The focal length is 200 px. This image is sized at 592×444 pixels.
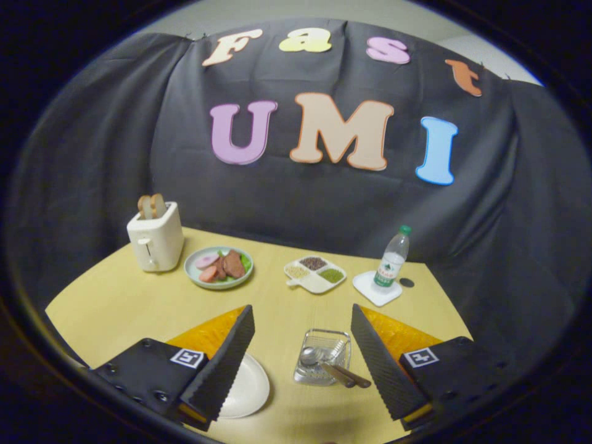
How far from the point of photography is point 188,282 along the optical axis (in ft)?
1.629

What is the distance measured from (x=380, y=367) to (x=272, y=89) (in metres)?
0.880

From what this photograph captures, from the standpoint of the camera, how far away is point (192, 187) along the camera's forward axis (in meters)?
0.826

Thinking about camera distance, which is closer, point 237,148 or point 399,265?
point 399,265

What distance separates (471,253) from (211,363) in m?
0.955

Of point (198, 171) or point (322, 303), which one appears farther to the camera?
point (198, 171)

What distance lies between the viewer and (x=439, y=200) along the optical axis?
635 mm

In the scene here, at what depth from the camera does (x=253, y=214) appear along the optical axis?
0.816m

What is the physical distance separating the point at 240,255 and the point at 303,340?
14.30 inches

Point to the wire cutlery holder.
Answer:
(324, 357)

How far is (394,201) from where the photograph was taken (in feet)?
2.235

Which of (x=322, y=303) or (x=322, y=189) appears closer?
(x=322, y=303)

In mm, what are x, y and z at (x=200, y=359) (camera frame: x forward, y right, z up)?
(60, -43, -67)

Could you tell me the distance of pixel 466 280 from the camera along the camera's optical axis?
24.29 inches

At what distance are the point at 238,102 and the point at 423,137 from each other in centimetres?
72.8

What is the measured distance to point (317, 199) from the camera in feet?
2.431

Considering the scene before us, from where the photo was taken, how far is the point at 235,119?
68.7 centimetres

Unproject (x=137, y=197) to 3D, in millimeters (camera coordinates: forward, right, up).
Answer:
(823, -849, 162)
